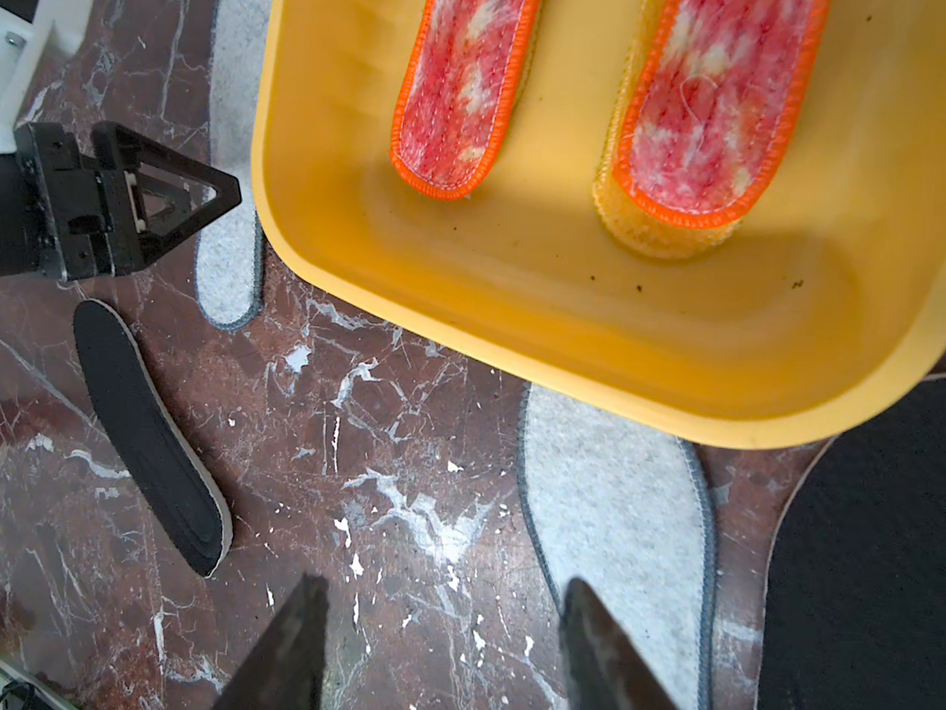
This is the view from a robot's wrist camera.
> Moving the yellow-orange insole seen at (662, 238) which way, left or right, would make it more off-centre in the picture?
Right.
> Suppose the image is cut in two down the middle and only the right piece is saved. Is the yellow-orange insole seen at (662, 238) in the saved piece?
Yes.
